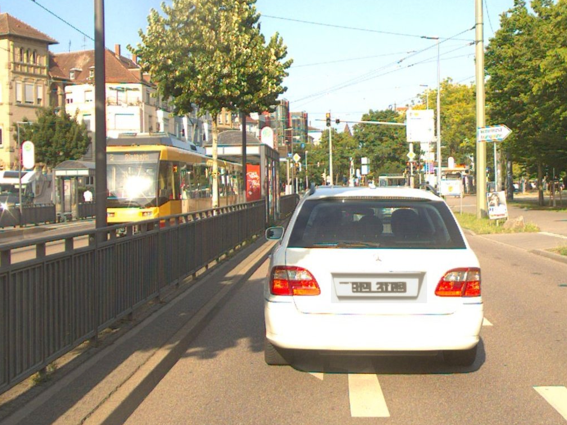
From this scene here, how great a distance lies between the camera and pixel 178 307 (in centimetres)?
1057

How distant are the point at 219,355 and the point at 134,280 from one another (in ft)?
5.16

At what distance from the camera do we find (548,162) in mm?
46391

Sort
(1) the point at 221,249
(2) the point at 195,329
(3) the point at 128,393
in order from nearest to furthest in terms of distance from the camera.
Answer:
(3) the point at 128,393 → (2) the point at 195,329 → (1) the point at 221,249

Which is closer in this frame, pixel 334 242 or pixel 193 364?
pixel 334 242

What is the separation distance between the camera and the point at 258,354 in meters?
8.33

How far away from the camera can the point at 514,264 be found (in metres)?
17.6

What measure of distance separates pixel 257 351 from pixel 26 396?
9.09 ft

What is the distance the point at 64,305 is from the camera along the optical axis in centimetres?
695

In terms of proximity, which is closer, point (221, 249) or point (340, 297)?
point (340, 297)

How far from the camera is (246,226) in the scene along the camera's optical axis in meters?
21.7

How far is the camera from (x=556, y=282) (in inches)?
551

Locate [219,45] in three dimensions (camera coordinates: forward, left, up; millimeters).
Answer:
(19317, 1358, 3377)

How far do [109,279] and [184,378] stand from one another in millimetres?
1451

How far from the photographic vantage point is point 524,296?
12260mm

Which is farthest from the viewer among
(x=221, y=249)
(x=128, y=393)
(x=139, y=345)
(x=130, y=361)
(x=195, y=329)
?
(x=221, y=249)

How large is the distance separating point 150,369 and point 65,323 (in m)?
0.72

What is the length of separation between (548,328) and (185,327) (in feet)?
12.6

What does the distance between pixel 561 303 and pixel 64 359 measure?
6.95m

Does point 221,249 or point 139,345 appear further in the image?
point 221,249

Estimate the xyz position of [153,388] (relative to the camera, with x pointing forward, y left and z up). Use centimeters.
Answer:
(684, 96, -124)

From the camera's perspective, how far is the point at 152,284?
10.3 metres

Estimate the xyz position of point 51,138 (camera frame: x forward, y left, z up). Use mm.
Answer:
(80763, 20200, 6160)
